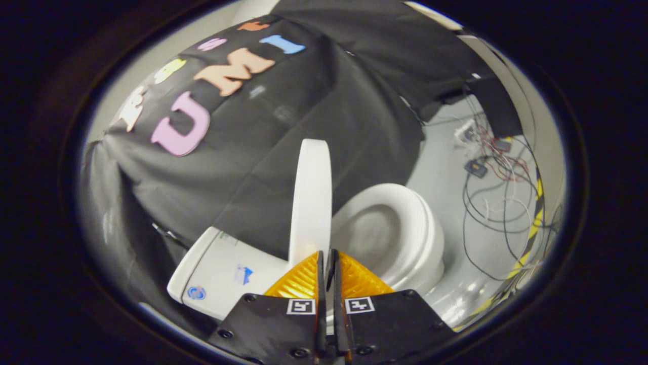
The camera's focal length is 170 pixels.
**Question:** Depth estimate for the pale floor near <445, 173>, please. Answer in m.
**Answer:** 0.686 m from the camera.

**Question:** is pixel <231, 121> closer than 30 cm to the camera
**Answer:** No

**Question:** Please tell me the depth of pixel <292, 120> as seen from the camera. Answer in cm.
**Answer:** I'd say 69.4 cm.

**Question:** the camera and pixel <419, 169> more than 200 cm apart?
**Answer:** No

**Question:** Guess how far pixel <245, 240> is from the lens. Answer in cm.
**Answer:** It's roughly 65.0 cm from the lens.

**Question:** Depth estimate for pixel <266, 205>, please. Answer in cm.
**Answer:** Estimated at 69.0 cm.

